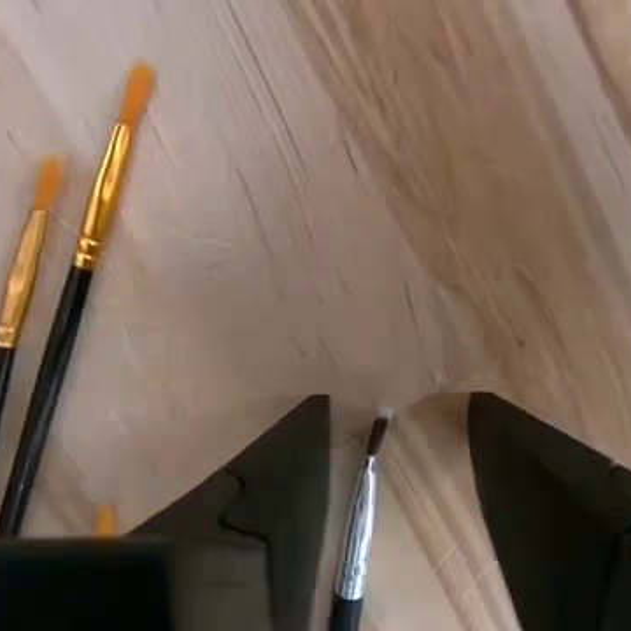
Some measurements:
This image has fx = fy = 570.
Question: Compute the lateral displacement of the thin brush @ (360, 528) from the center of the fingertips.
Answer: left by 0.9 cm

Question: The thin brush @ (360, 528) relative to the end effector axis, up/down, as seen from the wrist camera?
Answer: down by 2.7 cm

